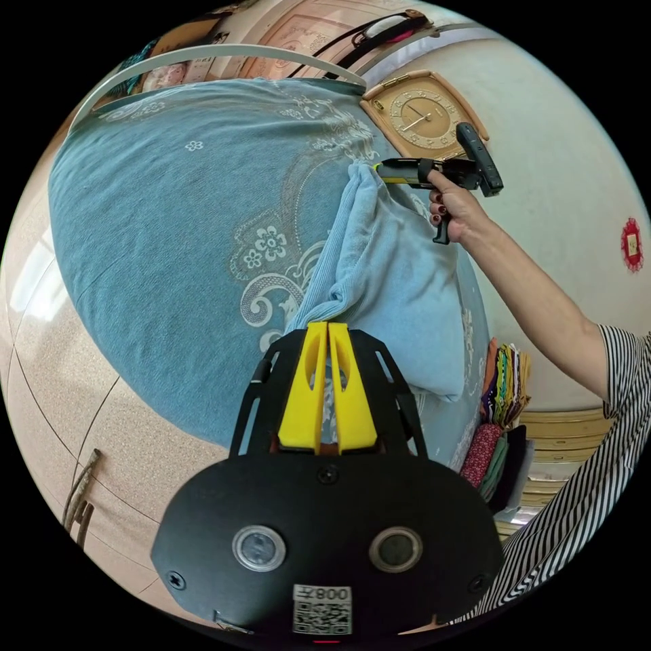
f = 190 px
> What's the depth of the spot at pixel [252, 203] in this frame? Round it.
About 25 centimetres.
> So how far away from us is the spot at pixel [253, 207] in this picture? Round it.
About 25 centimetres.
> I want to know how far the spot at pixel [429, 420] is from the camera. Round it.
About 51 centimetres.
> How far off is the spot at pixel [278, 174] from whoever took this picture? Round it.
About 28 centimetres.
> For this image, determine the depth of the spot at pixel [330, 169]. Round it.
About 36 centimetres.
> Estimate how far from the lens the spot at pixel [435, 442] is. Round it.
About 55 centimetres.
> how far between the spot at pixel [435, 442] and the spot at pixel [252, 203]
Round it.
About 85 centimetres.
